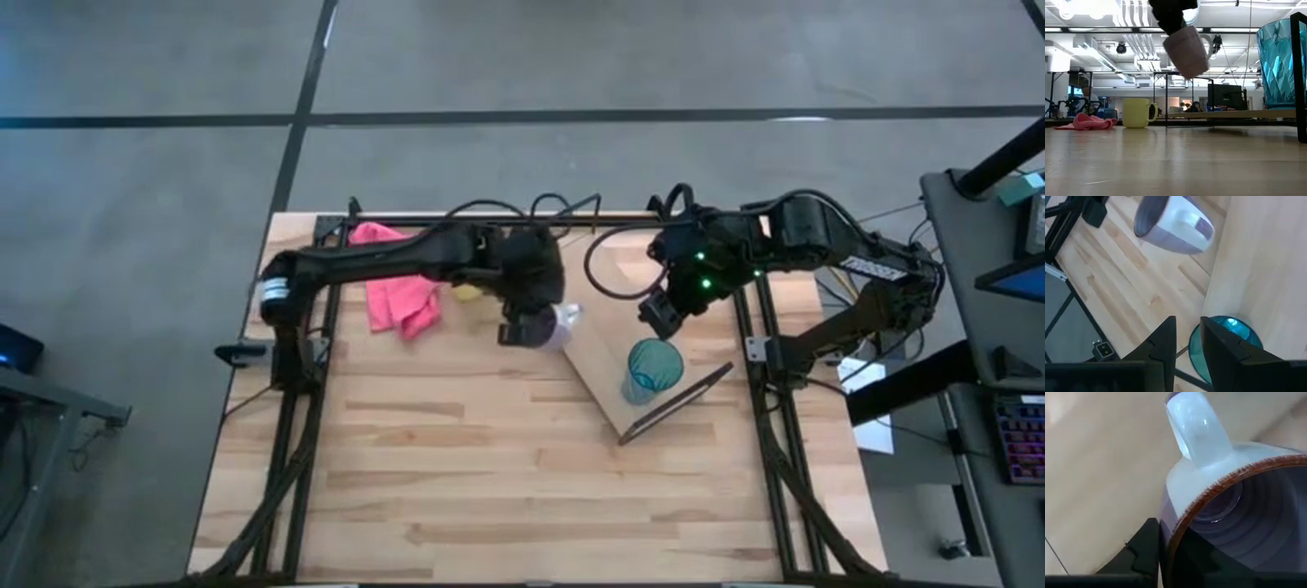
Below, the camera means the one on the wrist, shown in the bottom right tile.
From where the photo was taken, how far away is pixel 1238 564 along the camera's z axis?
66 millimetres

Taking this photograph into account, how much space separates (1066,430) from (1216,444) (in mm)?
271

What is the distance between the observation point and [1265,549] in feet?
0.46

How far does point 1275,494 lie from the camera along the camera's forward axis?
139 millimetres

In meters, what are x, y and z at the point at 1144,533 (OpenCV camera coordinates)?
(-0.012, 0.016, 0.085)

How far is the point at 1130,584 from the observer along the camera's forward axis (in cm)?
3.4

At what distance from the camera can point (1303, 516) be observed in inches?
5.17

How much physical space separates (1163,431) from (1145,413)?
36mm

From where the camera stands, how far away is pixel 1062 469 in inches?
11.60

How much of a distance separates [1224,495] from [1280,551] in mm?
44

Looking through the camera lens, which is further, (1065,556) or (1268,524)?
(1065,556)

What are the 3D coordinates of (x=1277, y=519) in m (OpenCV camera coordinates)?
(0.057, 0.017, 0.140)

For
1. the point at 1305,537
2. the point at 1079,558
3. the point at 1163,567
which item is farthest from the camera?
the point at 1079,558

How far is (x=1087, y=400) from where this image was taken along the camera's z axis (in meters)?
0.30

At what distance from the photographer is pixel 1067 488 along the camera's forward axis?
0.29 meters

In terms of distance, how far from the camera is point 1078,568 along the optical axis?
0.28m

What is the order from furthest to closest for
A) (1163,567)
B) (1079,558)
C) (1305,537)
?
(1079,558) > (1305,537) > (1163,567)

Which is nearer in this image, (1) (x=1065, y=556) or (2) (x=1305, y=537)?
(2) (x=1305, y=537)

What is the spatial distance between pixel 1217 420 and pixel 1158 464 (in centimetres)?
19.0

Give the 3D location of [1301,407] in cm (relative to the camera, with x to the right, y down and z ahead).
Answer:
(16.3, -10.9, 32.4)

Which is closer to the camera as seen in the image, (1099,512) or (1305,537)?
(1305,537)

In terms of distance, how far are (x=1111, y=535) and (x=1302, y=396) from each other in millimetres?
285

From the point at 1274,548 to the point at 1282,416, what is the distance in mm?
207
